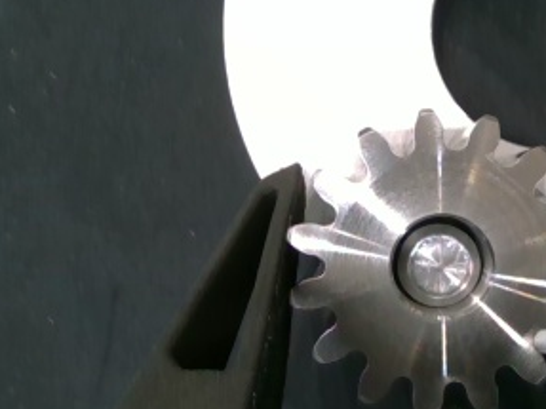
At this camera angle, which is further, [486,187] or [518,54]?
[518,54]

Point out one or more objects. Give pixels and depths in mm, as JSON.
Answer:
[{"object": "larger gear", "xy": [440, 265], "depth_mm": 95}, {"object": "flat white disc", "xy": [322, 18], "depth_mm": 134}]

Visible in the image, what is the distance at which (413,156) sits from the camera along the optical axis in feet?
0.31

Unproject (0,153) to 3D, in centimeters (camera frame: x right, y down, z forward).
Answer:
(-5.9, -1.1, 14.9)

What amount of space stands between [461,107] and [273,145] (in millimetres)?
43

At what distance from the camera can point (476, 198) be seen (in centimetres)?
9.3

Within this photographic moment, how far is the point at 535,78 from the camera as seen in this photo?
0.434 feet

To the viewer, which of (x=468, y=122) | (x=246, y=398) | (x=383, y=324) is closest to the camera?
(x=246, y=398)

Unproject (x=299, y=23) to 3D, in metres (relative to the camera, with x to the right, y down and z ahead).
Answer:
(0.006, -0.039, 0.135)

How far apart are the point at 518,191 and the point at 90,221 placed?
96 millimetres

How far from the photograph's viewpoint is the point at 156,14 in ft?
0.47

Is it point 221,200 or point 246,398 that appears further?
point 221,200

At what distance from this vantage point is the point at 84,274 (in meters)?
0.15

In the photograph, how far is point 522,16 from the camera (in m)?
0.13

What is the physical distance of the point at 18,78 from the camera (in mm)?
148

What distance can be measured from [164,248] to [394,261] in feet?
0.21

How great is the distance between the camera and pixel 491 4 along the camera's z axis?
0.437 feet
